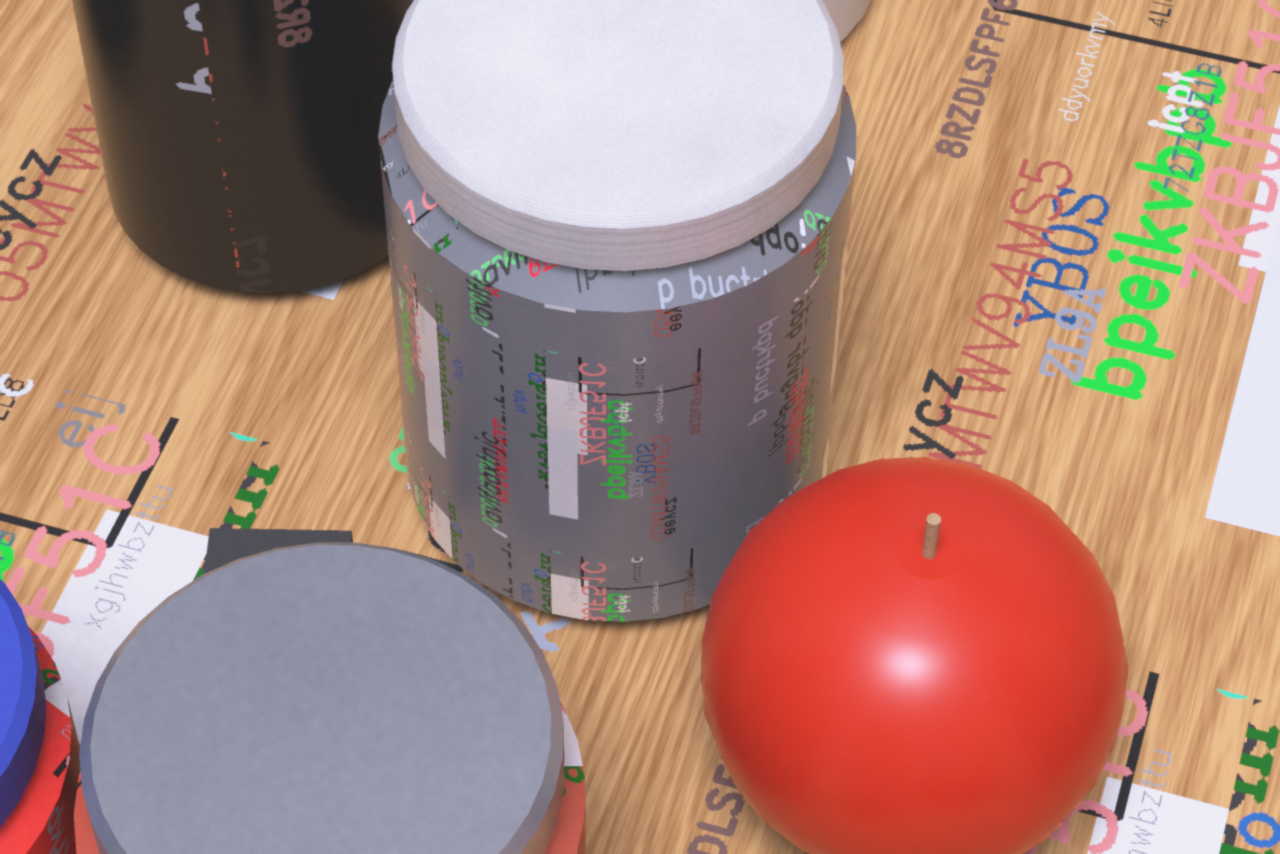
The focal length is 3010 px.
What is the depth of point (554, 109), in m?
0.533
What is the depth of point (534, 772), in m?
0.475
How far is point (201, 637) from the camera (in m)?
0.490
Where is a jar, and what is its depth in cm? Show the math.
Position in the image: (614, 284)
Opposite edges: (393, 311), (841, 311)
Size in the image = 841 - 393 = 448 px
Physical size: about 8.5 cm
Distance = focal length * physical size / size in the image = 3010 * 8.5 / 448 = 57.1 cm
